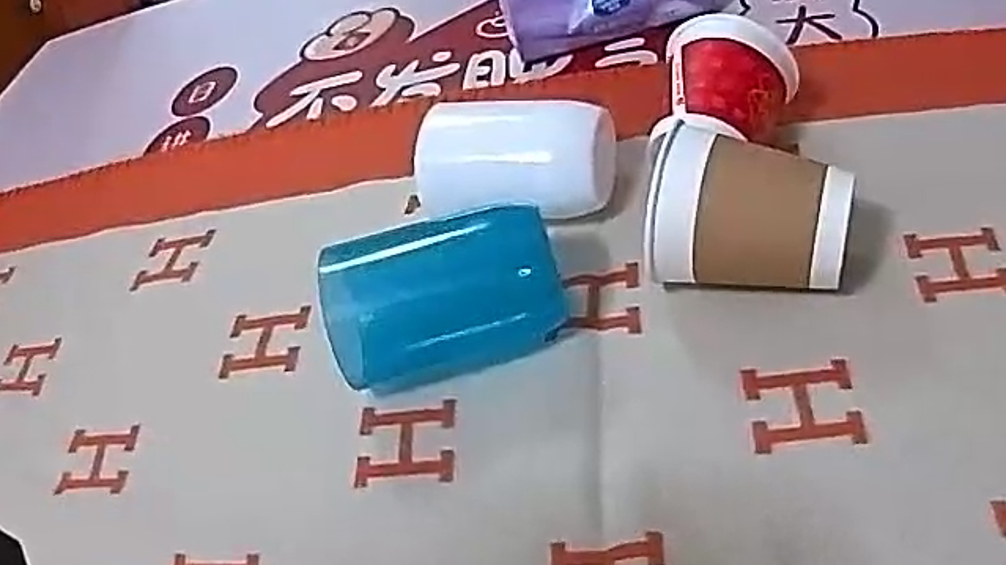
The vertical direction in the picture that takes the brown paper cup located at [740, 216] to the red cup located at [731, 73] is up.
Horizontal move in the image needed to bring the brown paper cup located at [740, 216] to the white cup located at [487, 151]: left.
Left/right direction to push the red cup located at [731, 73] to the white cup located at [487, 151]: left.
